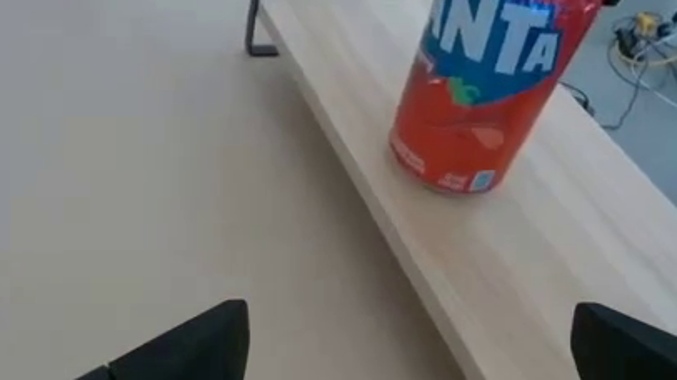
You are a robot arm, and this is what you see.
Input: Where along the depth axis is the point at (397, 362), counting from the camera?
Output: 258 mm
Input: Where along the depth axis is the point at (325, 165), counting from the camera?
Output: 343 mm
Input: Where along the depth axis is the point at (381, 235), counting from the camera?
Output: 311 mm
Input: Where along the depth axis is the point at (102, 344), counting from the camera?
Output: 231 mm
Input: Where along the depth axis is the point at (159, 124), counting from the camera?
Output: 336 mm
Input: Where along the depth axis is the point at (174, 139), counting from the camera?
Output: 330 mm
